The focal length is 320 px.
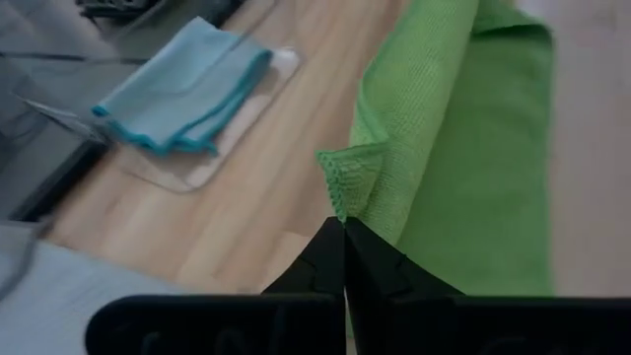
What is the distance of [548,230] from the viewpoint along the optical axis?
0.205m

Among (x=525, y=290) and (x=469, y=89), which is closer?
(x=525, y=290)

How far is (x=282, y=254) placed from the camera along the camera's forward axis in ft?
0.779

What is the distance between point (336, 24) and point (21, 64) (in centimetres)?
356.5

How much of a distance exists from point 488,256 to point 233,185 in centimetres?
21.0

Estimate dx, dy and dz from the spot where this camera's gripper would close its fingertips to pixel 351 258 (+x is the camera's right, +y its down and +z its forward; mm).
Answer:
(-1, 1, -26)

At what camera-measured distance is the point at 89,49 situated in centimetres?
266.1

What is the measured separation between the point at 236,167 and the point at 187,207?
0.057 meters

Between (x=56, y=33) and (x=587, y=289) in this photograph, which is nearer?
(x=587, y=289)

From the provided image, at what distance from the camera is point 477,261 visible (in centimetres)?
20.3

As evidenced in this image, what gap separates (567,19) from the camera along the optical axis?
32.3 cm

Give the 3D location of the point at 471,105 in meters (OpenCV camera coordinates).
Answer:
(0.133, -0.066, 0.275)

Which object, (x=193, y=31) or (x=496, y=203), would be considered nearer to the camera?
(x=496, y=203)

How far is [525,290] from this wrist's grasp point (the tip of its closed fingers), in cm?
14.5

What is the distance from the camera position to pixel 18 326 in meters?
0.247

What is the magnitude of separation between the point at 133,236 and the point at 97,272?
0.039 meters

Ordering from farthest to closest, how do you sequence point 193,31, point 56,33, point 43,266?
point 56,33
point 193,31
point 43,266

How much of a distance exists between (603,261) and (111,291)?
1.109 feet

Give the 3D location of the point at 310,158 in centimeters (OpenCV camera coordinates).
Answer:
(-0.7, -2.1, 28.9)

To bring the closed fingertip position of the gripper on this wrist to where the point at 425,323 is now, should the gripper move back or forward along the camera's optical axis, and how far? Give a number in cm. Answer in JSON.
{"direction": "back", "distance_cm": 6.4}

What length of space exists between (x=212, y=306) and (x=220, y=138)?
1.047ft

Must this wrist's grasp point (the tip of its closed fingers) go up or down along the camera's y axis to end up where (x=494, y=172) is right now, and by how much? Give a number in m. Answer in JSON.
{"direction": "up", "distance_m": 0.026}

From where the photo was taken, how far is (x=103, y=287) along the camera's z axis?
251 mm

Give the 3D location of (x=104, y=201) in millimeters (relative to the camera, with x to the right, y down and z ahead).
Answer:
(-215, 21, 318)

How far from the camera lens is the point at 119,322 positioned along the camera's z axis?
0.111ft

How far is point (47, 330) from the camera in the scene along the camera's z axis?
23.9 centimetres

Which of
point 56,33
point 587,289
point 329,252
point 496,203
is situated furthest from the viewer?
point 56,33
